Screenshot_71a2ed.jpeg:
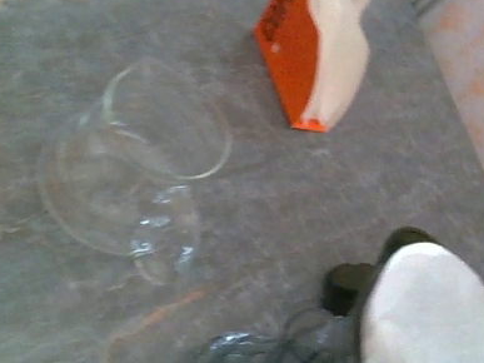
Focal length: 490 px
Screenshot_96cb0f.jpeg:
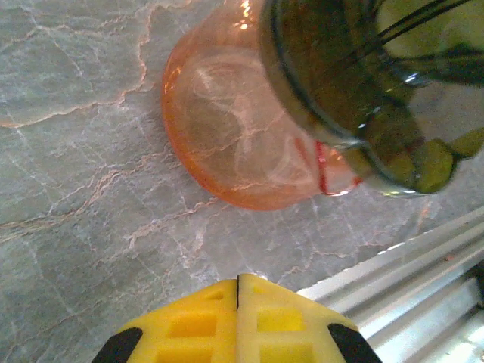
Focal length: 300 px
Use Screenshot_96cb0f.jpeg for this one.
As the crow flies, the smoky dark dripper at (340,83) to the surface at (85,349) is 135 millimetres.
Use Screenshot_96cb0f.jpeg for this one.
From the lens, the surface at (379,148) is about 76 millimetres away.
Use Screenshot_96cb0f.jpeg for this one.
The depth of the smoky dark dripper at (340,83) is 73 millimetres.
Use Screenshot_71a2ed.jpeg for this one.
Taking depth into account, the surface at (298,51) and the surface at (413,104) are 279 millimetres apart.
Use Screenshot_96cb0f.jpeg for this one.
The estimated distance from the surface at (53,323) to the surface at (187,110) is 105 millimetres.
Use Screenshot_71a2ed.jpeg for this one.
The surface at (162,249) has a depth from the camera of 362 millimetres.
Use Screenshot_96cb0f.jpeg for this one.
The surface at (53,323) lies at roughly 115 millimetres from the camera.
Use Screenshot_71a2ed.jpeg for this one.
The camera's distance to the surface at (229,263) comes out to 389 millimetres.
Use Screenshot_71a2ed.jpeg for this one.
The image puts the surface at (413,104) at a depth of 689 millimetres.
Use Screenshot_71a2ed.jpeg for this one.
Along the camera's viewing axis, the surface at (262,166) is 461 millimetres out.
